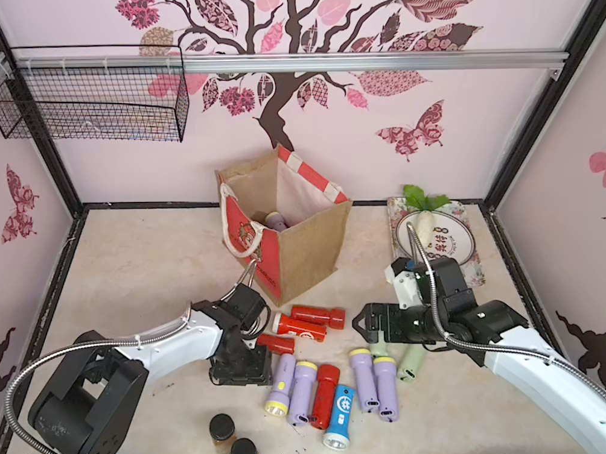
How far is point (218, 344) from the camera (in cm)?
65.0
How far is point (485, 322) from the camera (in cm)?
57.5
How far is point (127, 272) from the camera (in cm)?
109.5
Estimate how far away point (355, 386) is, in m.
0.883
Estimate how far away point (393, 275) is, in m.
0.775
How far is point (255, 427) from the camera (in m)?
0.855
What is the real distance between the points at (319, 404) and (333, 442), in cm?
7.4
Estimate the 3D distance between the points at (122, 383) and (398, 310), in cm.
46.3
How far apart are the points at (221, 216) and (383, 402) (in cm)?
51.6
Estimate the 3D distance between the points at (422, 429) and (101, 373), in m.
0.633
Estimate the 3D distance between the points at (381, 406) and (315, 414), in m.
0.130
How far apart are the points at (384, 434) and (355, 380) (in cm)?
11.1
